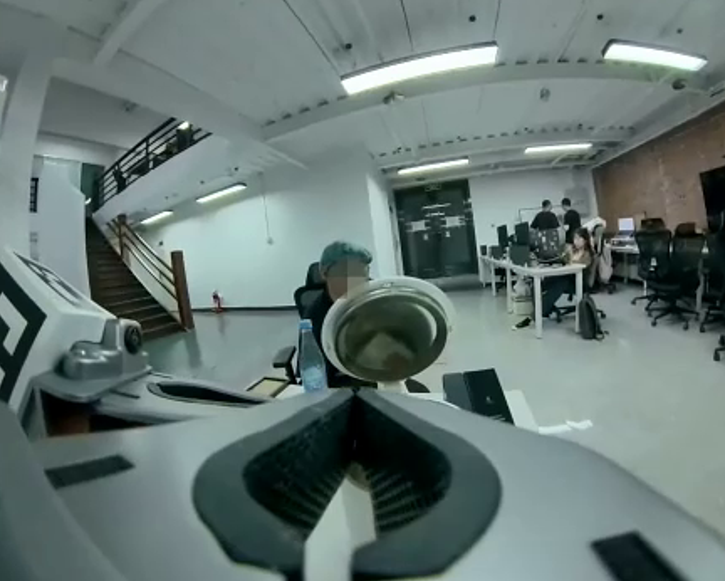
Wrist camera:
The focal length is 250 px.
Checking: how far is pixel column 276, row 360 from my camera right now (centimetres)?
112.7 centimetres
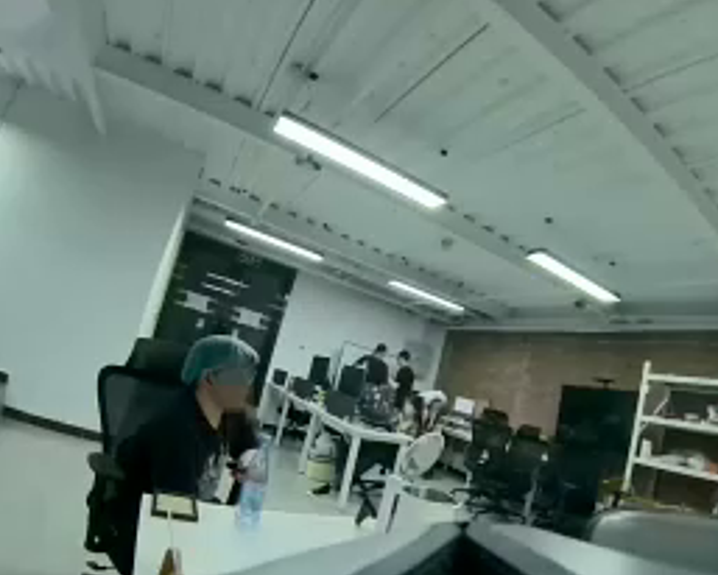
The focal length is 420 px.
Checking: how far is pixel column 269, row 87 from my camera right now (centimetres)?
281.8 centimetres
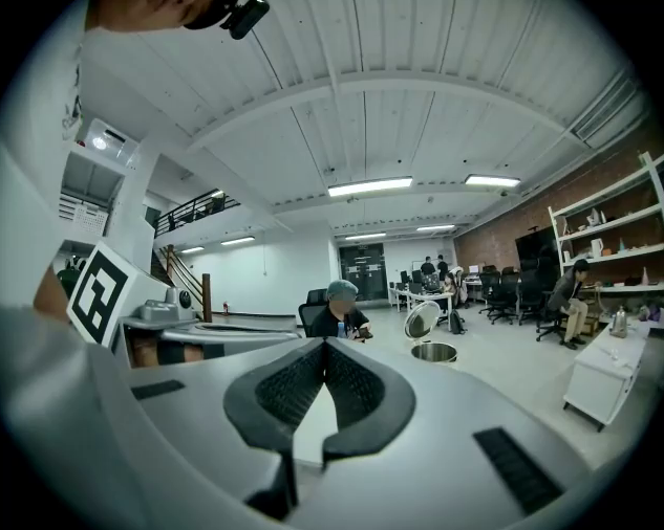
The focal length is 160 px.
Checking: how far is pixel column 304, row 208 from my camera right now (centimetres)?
299.4 centimetres
